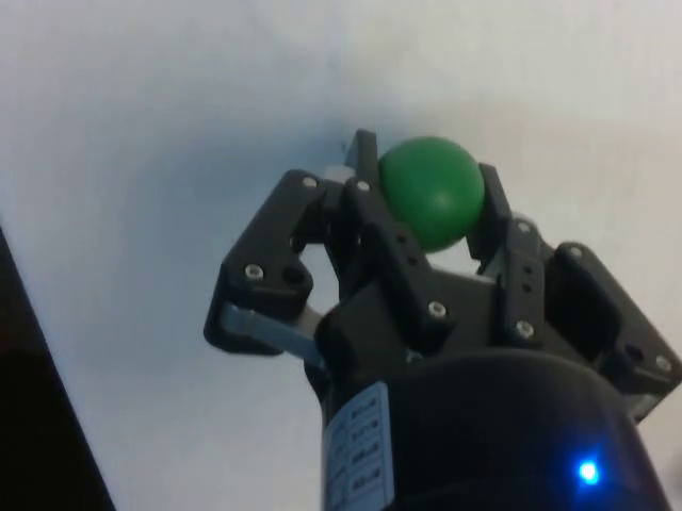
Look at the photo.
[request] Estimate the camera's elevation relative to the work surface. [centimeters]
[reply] The camera is at 26.4cm.
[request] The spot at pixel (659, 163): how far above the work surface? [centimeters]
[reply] Its height is 0.0cm.
